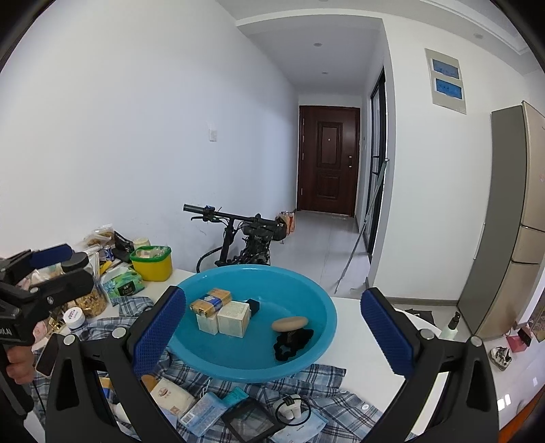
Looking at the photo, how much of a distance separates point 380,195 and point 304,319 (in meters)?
2.28

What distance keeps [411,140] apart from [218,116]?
1.40m

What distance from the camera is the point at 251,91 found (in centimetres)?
175.1

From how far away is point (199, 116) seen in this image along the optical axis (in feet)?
3.80

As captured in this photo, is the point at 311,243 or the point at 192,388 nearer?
the point at 192,388

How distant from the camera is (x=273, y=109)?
2.36 m

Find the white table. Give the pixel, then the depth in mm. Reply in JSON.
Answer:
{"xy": [361, 341], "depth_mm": 391}

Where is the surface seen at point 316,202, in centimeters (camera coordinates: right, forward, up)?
(95.2, 419.5, 52.6)

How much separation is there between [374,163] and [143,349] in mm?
2955

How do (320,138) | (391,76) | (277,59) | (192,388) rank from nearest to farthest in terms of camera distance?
(192,388) < (391,76) < (277,59) < (320,138)

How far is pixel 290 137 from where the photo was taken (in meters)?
3.25

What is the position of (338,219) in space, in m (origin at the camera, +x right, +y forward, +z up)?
(1.299, 3.877, 0.173)

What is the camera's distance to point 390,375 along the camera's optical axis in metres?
0.29

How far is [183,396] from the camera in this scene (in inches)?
9.32

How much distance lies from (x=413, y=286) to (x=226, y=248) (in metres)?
1.52

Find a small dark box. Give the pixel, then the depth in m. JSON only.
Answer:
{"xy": [252, 306], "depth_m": 0.477}

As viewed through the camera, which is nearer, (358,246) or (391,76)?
(391,76)

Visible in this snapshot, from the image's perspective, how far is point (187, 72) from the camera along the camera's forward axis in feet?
3.06

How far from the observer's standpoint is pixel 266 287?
517 millimetres
